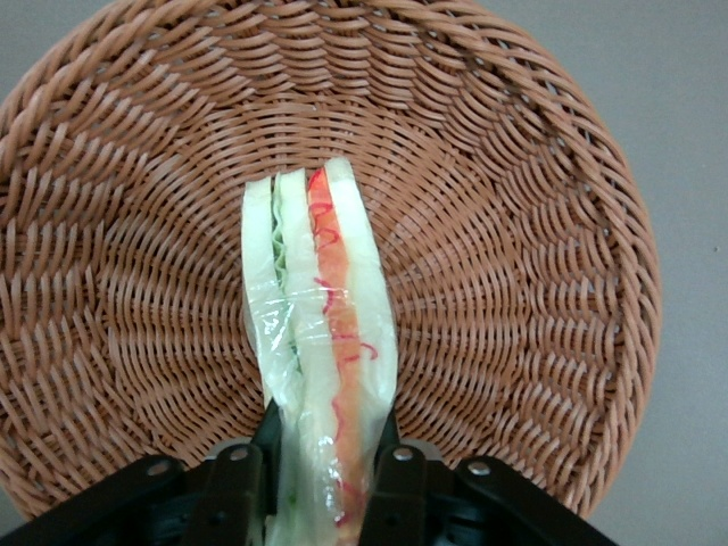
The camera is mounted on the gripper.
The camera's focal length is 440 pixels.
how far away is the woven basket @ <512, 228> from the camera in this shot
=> 21.8cm
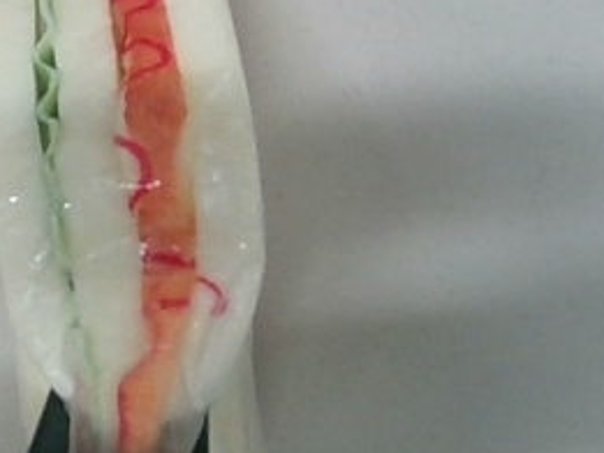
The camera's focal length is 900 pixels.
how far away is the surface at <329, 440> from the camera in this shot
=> 24.8cm
